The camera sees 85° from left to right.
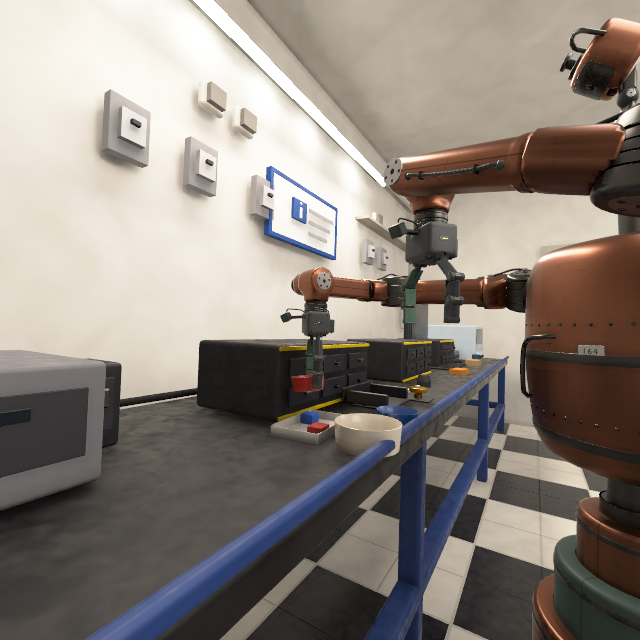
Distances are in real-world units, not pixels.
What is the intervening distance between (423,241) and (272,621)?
1483 mm

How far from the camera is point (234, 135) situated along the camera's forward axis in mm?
2173

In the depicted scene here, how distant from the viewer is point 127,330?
161.9 cm

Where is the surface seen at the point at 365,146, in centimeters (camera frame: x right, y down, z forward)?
(49.7, -189.7, 382.2)

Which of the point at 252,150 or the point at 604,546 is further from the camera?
the point at 252,150

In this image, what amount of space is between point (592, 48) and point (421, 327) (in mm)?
2325

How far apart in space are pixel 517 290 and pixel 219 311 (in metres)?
1.605

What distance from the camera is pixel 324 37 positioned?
2.517 meters

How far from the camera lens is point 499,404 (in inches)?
155.58

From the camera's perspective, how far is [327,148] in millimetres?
3134

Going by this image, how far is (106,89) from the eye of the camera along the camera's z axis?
5.009ft

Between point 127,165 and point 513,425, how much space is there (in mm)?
4681

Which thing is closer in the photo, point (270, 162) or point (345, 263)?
point (270, 162)

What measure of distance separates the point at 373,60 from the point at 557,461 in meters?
3.699

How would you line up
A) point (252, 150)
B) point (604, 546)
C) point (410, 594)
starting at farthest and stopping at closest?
point (252, 150)
point (410, 594)
point (604, 546)

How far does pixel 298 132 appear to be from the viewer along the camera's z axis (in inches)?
108.34

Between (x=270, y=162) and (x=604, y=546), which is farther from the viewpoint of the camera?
(x=270, y=162)

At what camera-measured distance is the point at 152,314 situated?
172.3 centimetres

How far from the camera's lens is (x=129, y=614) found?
0.927ft

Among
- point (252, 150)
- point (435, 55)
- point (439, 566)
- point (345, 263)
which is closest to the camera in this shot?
point (439, 566)

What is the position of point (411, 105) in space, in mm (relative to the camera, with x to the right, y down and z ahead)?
(847, -1987, 3238)

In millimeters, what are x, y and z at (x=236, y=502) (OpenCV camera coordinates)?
(-131, 287, 549)

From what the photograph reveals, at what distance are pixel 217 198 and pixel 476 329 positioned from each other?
2.819 meters
